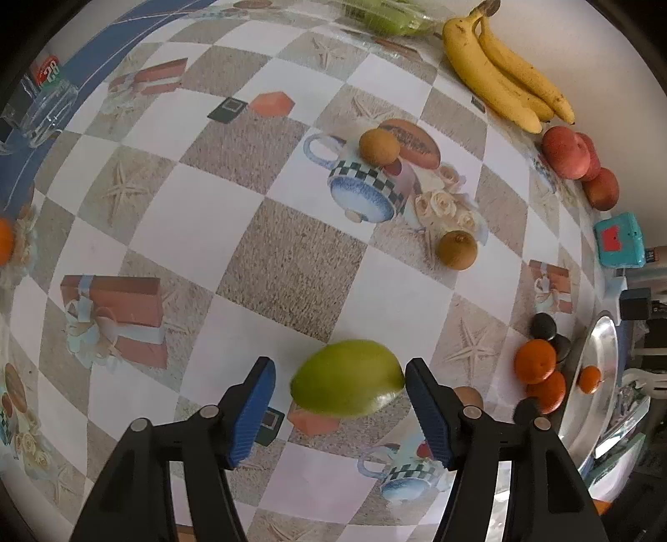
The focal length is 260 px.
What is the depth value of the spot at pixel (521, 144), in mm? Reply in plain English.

From where the picture was taken, the spot at pixel (521, 144) is about 201 mm away.

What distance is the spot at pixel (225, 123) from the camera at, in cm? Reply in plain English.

The spot at pixel (225, 123) sits 13.3 cm from the camera.

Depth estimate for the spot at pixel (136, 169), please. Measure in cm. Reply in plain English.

The distance between the lens and the spot at pixel (136, 169) is 11.6 cm.

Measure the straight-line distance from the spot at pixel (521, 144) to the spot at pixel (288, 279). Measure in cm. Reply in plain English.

The Euclidean distance from the spot at pixel (521, 144) to the spot at pixel (288, 279) measures 29.7 cm.

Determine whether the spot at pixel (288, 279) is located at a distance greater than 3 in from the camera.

yep

